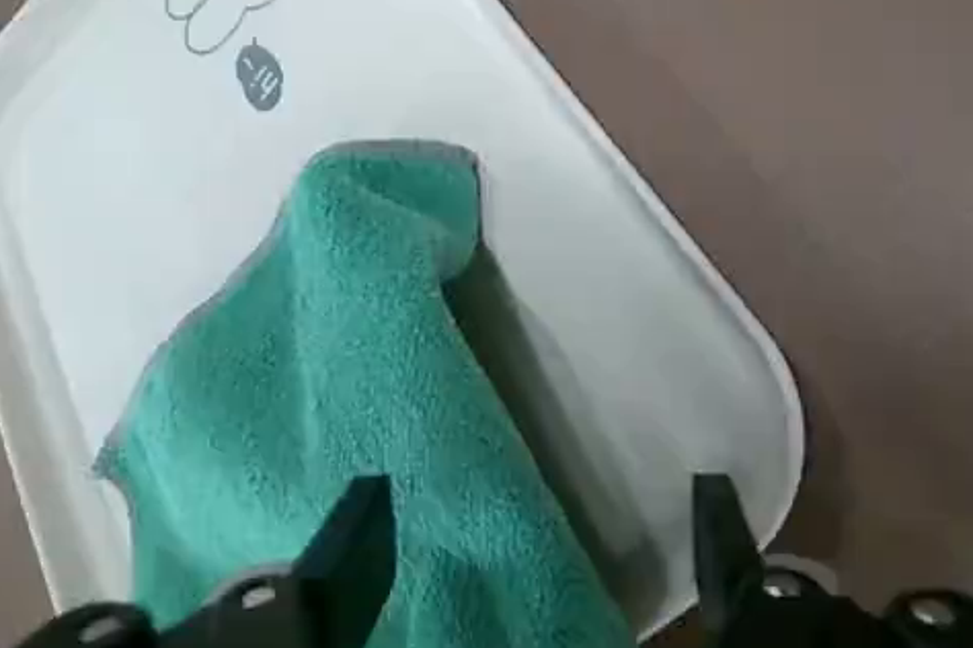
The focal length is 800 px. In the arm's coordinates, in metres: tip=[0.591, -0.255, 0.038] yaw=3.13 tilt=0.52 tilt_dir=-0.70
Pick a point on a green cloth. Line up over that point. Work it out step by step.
Green cloth: at (374, 423)
Where the gripper would land: (553, 497)
Gap right in the image: about -0.033 m
Gap up in the image: about 0.015 m
Image right, in the arm's axes = (cos(yaw), sin(yaw)) = (cos(3.13), sin(3.13)) = (-1.000, 0.012)
Image up, in the arm's axes = (-sin(yaw), cos(yaw)) = (-0.012, -1.000)
Move = gap right * image right + gap up * image up = -0.033 * (-1.000, 0.012) + 0.015 * (-0.012, -1.000) = (0.033, -0.015) m
Goal = tip + move = (0.591, -0.255) + (0.033, -0.015) = (0.624, -0.270) m
Distance to move = sqrt(0.033^2 + (-0.015)^2) = 0.036 m
Lined up before moving (within 0.02 m)? 0.036 >= 0.02, so no
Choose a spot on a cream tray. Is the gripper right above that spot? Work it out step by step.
Cream tray: at (138, 115)
Where the gripper would land: (553, 497)
Gap right in the image: about -0.180 m
Gap up in the image: about 0.116 m
Image right, in the arm's axes = (cos(yaw), sin(yaw)) = (cos(3.13), sin(3.13)) = (-1.000, 0.012)
Image up, in the arm's axes = (-sin(yaw), cos(yaw)) = (-0.012, -1.000)
Move = gap right * image right + gap up * image up = -0.180 * (-1.000, 0.012) + 0.116 * (-0.012, -1.000) = (0.179, -0.118) m
Goal = tip + move = (0.591, -0.255) + (0.179, -0.118) = (0.770, -0.373) m
Distance to move = sqrt(0.179^2 + (-0.118)^2) = 0.214 m
Lined up (within 0.02 m)? 0.214 >= 0.02, so no
